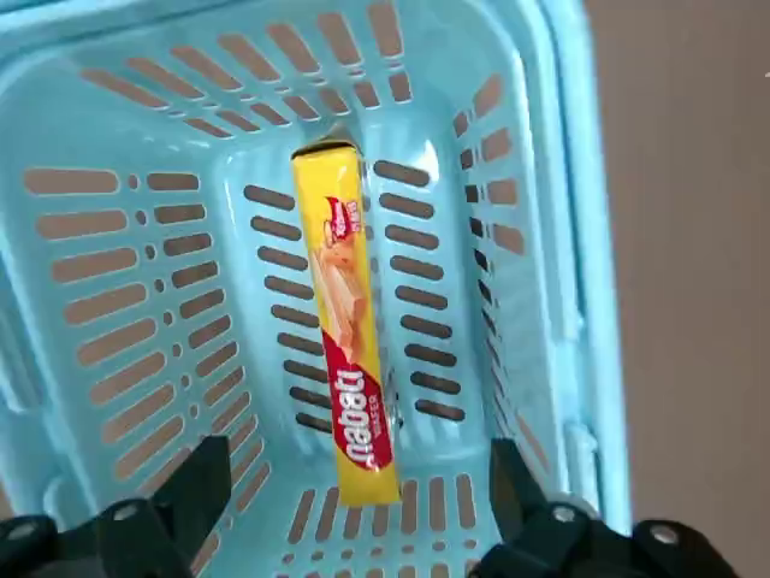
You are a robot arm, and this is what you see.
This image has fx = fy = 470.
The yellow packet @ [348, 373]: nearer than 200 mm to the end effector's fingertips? Yes.
